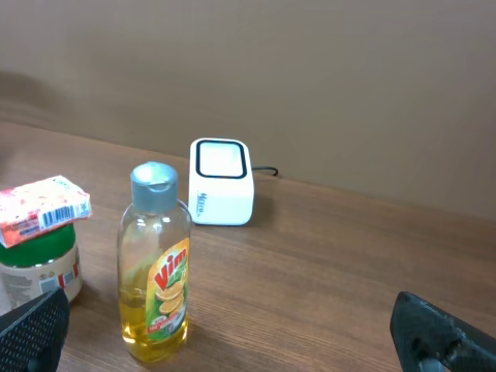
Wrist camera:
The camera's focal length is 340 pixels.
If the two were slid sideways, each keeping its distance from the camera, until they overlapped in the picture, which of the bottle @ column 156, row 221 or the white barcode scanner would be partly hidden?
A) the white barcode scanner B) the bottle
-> A
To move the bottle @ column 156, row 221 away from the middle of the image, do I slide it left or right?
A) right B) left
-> B
